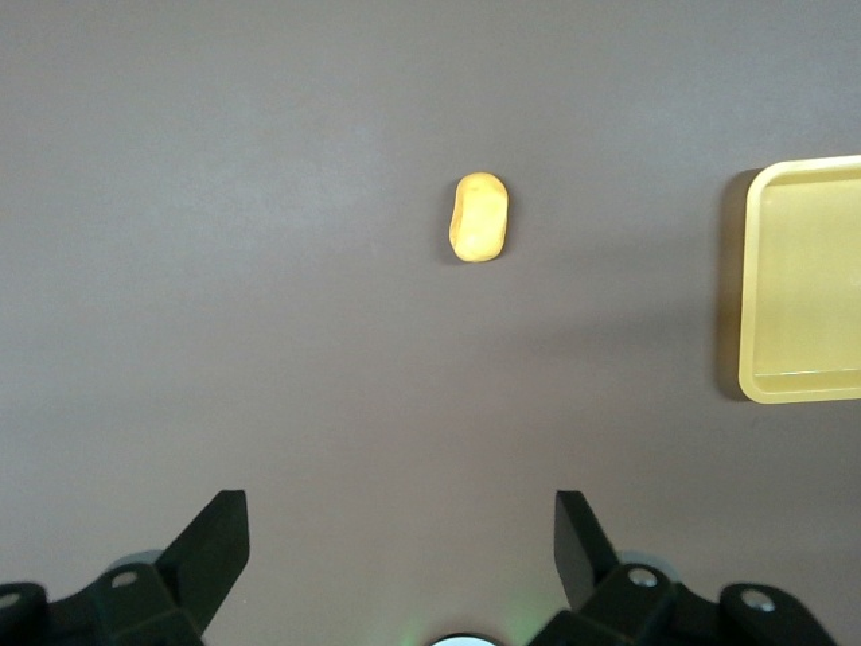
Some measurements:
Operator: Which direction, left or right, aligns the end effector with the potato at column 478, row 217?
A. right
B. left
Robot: A. right
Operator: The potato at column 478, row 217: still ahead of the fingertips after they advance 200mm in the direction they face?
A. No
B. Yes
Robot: B. Yes
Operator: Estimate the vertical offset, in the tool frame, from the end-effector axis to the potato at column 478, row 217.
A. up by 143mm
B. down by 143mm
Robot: A. up by 143mm
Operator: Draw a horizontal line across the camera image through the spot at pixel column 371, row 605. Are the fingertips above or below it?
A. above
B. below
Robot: A. above
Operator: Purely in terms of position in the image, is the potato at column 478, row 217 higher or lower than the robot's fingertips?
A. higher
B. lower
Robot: A. higher
